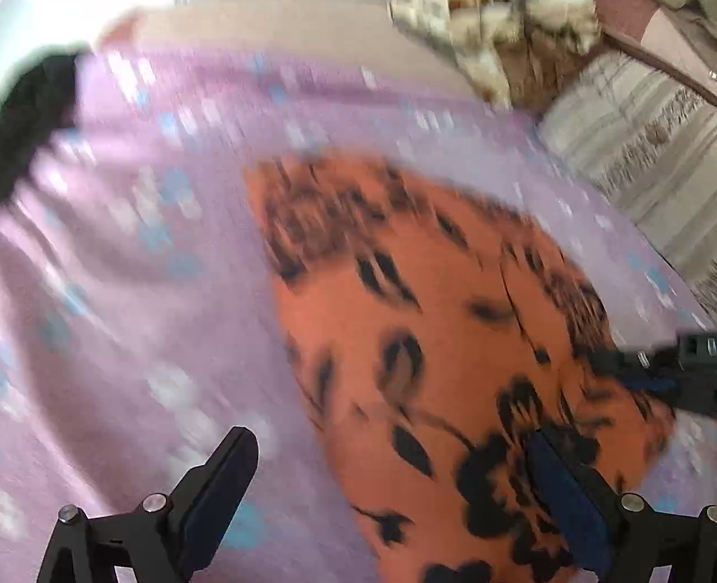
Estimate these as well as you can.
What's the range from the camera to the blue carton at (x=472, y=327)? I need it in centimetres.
Not in this picture.

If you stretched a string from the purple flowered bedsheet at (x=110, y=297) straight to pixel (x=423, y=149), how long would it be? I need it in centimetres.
36.2 centimeters.

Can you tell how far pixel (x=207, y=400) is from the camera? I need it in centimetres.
14.8 centimeters.

